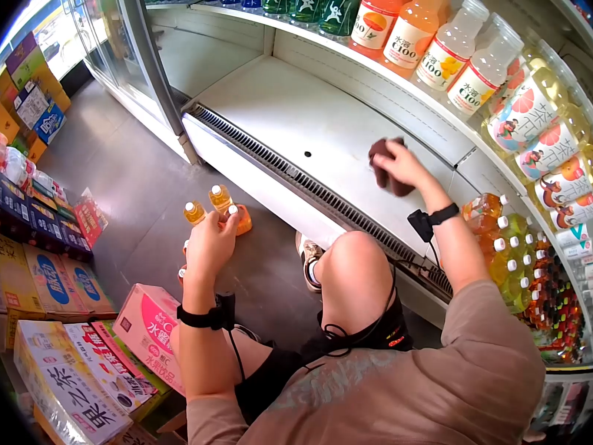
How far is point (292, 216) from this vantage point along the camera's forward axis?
87.6 centimetres

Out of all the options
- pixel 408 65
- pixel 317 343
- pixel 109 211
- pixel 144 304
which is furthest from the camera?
pixel 109 211

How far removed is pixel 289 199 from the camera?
2.848 feet

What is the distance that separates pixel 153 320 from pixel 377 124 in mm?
1052

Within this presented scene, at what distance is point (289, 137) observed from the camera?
26.92 inches

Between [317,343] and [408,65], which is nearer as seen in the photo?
[408,65]

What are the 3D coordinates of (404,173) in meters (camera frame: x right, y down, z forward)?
(0.219, -0.099, 0.421)

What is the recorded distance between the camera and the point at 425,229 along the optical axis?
0.425 metres

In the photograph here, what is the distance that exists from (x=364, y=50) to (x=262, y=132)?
1.437 feet

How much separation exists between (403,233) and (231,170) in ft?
2.307

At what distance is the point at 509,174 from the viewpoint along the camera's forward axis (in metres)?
0.275

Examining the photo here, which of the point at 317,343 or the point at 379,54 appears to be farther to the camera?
the point at 317,343

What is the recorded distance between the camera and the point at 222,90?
71.5 cm

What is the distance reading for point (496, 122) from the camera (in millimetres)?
240

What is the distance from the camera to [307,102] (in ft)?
2.436

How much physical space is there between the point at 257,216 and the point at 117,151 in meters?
1.001

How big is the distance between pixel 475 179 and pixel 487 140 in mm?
548

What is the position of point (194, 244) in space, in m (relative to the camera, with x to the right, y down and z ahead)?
(-0.162, 0.036, 0.337)

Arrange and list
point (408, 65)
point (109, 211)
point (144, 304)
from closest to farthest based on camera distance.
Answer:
point (408, 65) → point (144, 304) → point (109, 211)

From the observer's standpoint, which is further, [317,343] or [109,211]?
[109,211]

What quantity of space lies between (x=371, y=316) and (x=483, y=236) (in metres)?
0.393

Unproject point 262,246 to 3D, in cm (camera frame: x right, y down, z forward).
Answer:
(-14.1, 9.8, 93.4)

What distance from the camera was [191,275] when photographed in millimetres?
312
